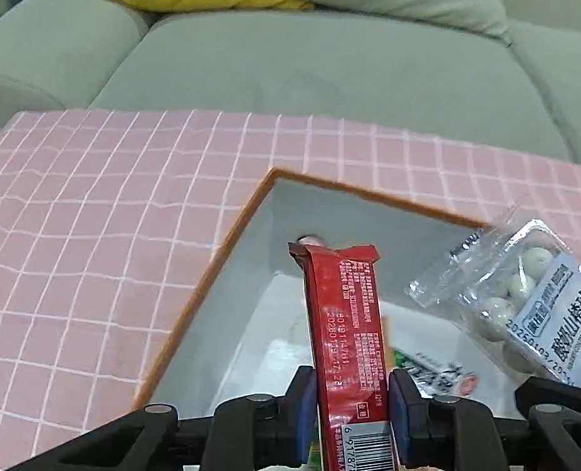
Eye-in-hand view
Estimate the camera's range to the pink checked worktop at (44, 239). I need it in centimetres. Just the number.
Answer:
40.7
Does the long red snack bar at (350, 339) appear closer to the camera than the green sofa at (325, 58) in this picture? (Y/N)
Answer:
Y
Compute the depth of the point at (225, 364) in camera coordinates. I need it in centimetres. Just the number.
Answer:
32.1
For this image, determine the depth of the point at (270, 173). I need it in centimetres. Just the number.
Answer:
30.2
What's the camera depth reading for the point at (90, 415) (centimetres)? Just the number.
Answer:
29.4
